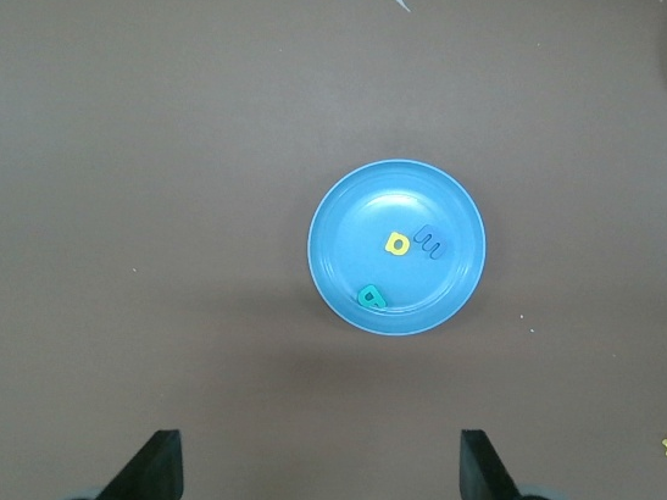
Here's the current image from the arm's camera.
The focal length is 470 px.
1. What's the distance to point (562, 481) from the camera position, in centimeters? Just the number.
57.4
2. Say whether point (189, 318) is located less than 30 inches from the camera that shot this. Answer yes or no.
Yes
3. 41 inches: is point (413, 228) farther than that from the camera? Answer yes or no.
No
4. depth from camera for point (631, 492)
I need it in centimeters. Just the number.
57.3
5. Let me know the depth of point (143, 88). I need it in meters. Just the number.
0.538
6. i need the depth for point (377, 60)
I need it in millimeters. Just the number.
524
